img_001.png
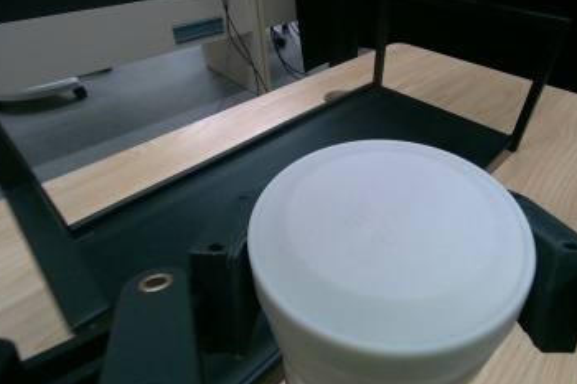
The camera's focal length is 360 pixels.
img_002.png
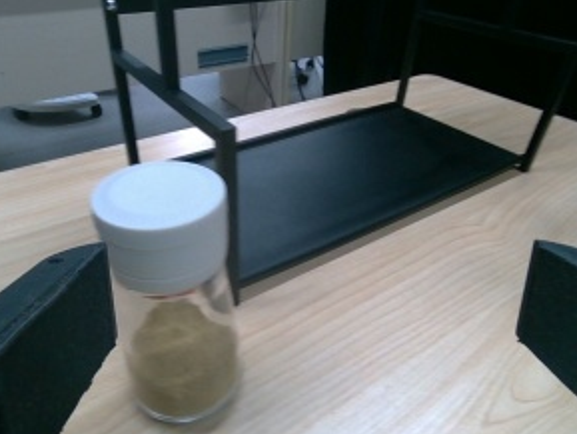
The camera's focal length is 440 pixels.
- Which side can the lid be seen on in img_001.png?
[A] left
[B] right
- [B] right
